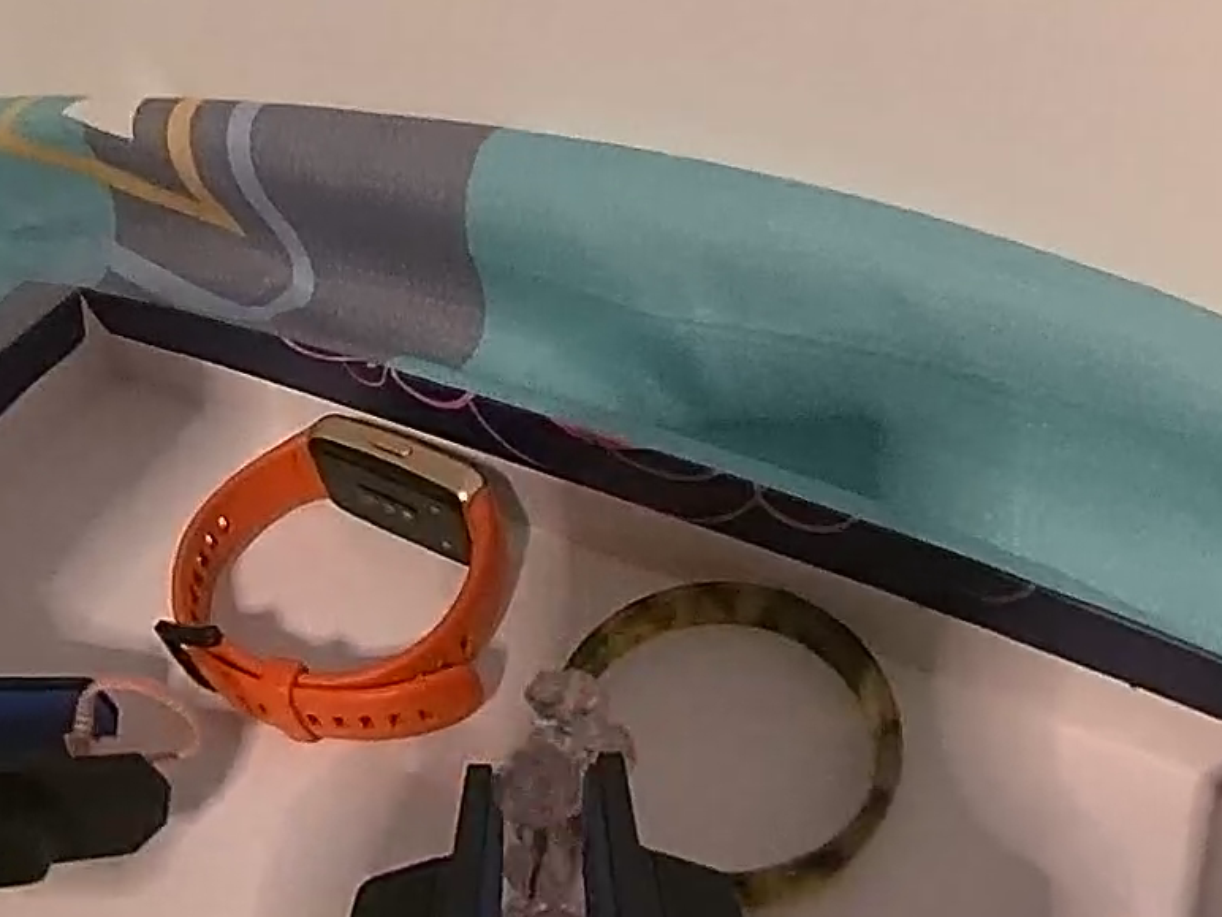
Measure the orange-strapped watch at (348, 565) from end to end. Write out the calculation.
True size ≈ 6.4 cm
Edges: (304, 740), (384, 424)
Size in the image = sqrt((384 - 304)^2 + (740 - 424)^2) = 326 px
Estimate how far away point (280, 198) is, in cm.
27.7
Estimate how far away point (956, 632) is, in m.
0.16
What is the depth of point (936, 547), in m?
0.15
